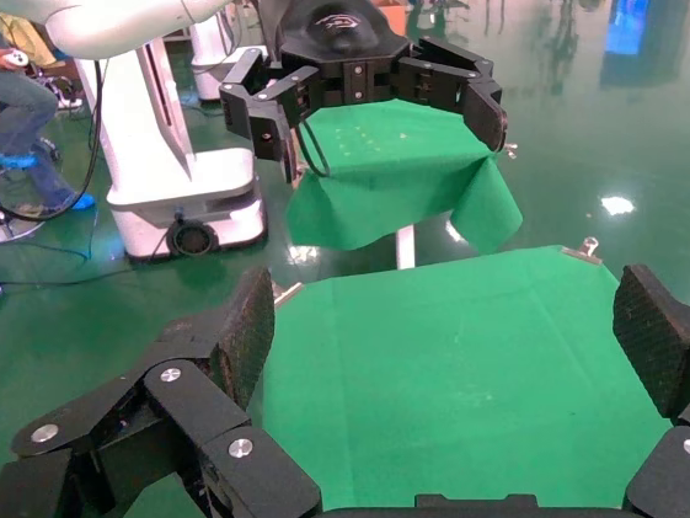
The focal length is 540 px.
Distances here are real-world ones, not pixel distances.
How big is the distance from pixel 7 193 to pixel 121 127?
1.023 metres

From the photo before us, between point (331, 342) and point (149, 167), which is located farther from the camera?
point (149, 167)

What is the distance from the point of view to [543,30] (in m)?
3.809

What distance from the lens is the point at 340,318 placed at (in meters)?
0.860

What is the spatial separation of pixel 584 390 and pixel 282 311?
1.555 ft

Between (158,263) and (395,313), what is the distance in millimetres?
1377

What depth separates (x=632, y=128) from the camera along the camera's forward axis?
2.423 meters

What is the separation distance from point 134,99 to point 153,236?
0.481 meters

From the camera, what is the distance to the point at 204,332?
11.7cm

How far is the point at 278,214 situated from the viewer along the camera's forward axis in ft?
7.192

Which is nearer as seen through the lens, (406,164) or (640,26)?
(406,164)

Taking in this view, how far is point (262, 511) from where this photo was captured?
74 mm

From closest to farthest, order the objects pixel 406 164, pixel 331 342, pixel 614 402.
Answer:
1. pixel 614 402
2. pixel 331 342
3. pixel 406 164

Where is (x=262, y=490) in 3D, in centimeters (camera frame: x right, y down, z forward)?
(-1.1, 3.2, 7.7)

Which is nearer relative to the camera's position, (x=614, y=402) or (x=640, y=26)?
(x=614, y=402)

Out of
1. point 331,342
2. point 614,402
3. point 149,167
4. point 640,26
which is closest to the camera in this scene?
point 614,402

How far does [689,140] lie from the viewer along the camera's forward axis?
2.271 metres

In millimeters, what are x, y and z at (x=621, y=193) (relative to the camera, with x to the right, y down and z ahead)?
(1077, -254, 1969)

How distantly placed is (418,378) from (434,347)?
6.6 centimetres

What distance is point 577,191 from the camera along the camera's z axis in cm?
200.7

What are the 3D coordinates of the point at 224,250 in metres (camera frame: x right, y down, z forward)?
(-0.436, -0.032, 2.049)

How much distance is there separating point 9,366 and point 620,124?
102.89 inches

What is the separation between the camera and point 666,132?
2364 mm
